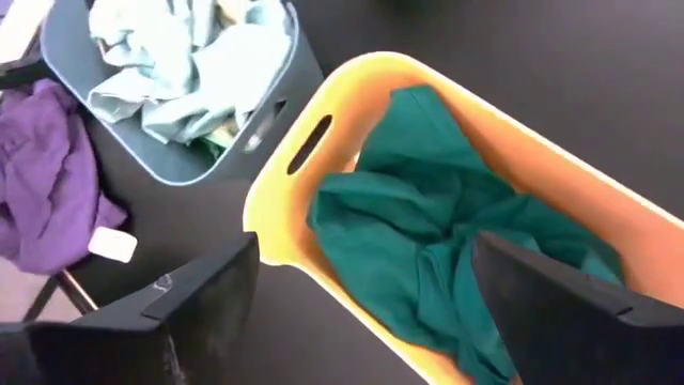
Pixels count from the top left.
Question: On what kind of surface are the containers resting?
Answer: A dark, smooth surface

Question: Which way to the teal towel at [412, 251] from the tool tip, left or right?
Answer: For alignment with the teal towel at [412, 251], the direction of travel is right.

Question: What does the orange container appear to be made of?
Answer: Moulded plastic

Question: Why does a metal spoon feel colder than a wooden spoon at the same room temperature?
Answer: Metal conducts heat away from the hand more quickly than wood does.

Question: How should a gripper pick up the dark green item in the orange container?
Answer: It should pinch a raised fold of the fabric and lift it slowly so that it clears the container's sides.

